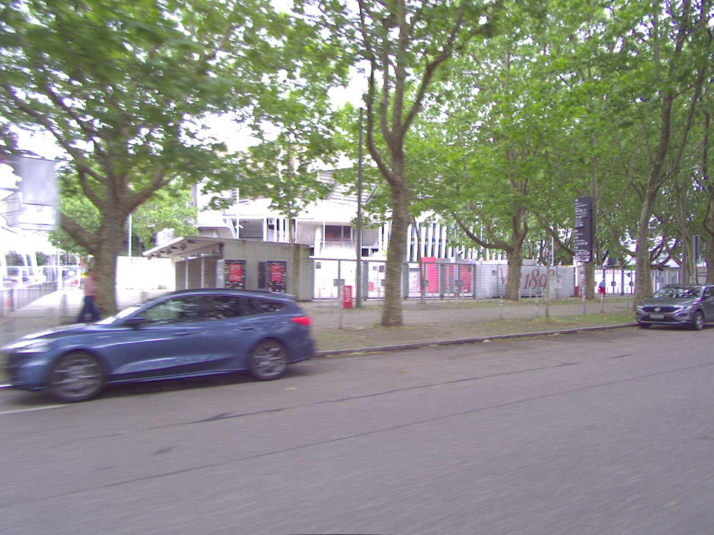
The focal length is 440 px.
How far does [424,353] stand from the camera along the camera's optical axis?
9560 mm

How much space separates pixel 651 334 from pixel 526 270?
2499 centimetres

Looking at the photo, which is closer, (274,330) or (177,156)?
(274,330)

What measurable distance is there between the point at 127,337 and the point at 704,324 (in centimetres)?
1766

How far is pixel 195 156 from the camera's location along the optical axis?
921 centimetres

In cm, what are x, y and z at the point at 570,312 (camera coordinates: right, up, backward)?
(892, -182, -1870)

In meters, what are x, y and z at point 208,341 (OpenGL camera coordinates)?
(-2.27, -1.08, -6.58)

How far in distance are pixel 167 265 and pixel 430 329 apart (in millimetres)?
37989

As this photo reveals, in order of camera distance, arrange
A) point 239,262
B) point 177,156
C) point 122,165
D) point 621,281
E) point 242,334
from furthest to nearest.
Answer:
1. point 621,281
2. point 239,262
3. point 122,165
4. point 177,156
5. point 242,334

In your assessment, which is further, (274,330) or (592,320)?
(592,320)

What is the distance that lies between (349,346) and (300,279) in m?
15.9

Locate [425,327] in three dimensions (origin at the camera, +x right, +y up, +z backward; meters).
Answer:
(1.98, -1.68, -12.85)

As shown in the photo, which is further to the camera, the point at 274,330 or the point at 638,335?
the point at 638,335

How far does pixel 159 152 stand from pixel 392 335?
6.97 m

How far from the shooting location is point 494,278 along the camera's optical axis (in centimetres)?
3491

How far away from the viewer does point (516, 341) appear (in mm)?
11295

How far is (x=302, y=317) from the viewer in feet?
25.4

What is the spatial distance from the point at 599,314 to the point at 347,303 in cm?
1044

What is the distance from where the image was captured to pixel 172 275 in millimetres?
36459

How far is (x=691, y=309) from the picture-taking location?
15.2 m

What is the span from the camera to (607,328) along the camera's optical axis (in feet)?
47.0

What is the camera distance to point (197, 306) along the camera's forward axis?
6.79 meters

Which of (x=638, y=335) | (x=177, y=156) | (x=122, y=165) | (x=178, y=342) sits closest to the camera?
(x=178, y=342)
